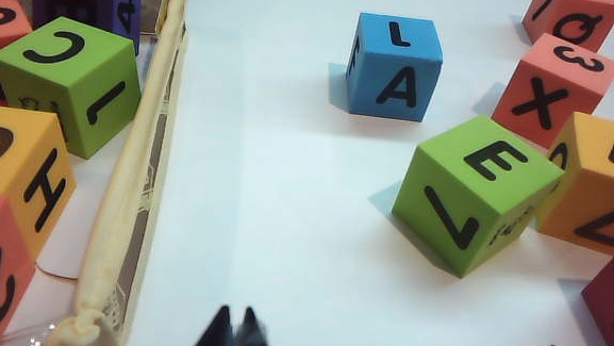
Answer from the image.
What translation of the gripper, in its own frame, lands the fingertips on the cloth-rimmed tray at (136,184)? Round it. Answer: 5 cm left, then 4 cm down, then 10 cm forward
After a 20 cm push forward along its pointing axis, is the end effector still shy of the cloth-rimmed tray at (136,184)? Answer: No
